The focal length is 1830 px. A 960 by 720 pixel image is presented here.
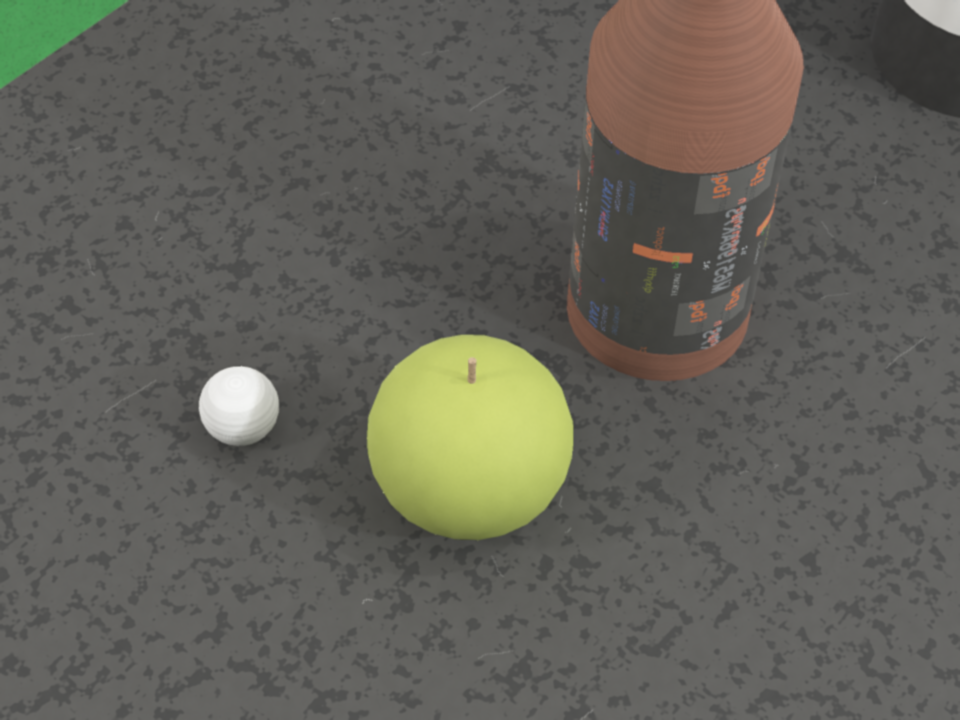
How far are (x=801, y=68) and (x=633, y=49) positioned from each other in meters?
0.05

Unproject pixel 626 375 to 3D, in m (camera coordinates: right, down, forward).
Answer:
(0.051, 0.005, 0.635)

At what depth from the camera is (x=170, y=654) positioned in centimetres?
56.6

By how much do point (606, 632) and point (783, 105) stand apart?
171mm

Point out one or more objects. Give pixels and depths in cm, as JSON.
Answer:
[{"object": "ball", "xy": [239, 406], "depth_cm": 59.4}]

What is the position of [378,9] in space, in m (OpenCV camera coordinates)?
(-0.041, -0.143, 0.745)

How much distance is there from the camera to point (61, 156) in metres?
0.69

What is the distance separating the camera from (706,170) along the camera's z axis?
550mm

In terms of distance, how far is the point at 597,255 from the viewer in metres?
0.60

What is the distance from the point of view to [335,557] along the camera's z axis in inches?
23.15

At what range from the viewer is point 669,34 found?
52.8 cm

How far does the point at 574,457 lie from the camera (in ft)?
2.01

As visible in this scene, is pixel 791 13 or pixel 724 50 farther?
pixel 791 13

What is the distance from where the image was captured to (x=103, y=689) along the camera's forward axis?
558mm

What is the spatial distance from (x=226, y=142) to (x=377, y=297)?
0.316ft

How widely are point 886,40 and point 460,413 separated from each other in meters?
0.27

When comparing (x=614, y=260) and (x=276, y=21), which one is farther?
(x=276, y=21)

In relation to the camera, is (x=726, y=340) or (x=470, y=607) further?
(x=726, y=340)
